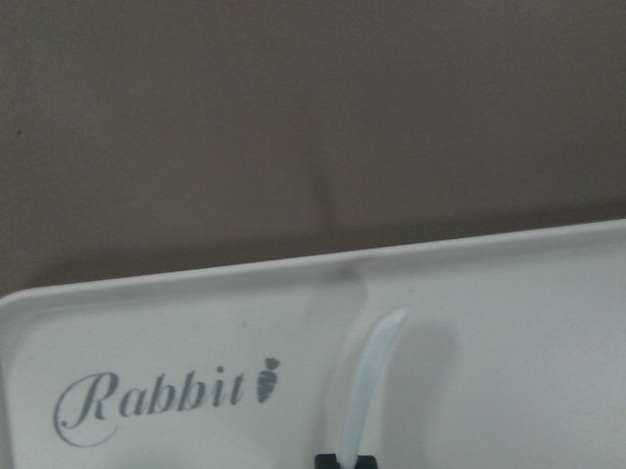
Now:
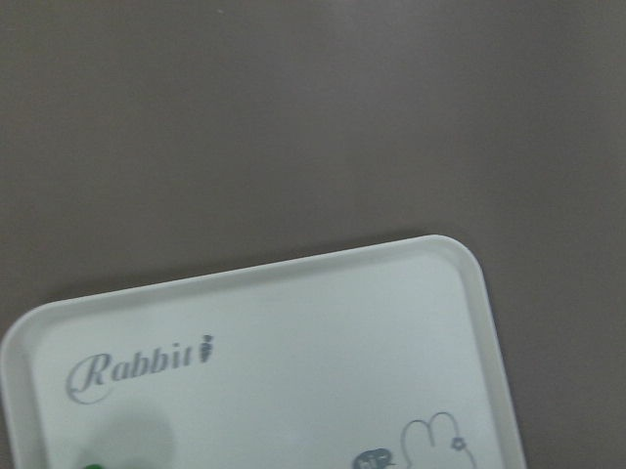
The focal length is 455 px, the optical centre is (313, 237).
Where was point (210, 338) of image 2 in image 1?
[276, 364]
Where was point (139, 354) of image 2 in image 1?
[162, 378]
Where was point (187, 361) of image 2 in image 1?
[236, 397]
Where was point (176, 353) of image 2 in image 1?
[220, 382]
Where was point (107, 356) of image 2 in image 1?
[113, 376]
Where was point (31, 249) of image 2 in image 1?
[12, 201]
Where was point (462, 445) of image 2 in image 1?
out of view
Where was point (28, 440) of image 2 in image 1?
out of view
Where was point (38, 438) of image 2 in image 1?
out of view
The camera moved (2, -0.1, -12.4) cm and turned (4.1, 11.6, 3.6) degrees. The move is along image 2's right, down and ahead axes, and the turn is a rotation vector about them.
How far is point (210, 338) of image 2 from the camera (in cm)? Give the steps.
In image 1: (276, 364)
Lens distortion: small
Corrected for the turn = (276, 364) rotated by (-4.1, -11.6, -3.6) degrees = (188, 411)
Disparity in y = 411 − 338 = 73 px
Pixels from centre = 411 − 237 = 174 px
Depth = (focal length × move down − pixels from centre × move ahead) / disparity = (455 × (-0.1) − 174 × (-12.4)) / 73 = (-45.5 − (-2157.6)) / 73 = 2112.1 / 73 = 28.9 cm
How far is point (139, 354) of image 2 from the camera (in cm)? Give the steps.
In image 1: (162, 378)
Lens distortion: small
Corrected for the turn = (162, 378) rotated by (-4.1, -11.6, -3.6) degrees = (57, 444)
Disparity in y = 444 − 354 = 90 px
Pixels from centre = 444 − 237 = 207 px
Depth = (focal length × move down − pixels from centre × move ahead) / disparity = (455 × (-0.1) − 207 × (-12.4)) / 90 = (-45.5 − (-2566.8)) / 90 = 2521.3 / 90 = 28.0 cm
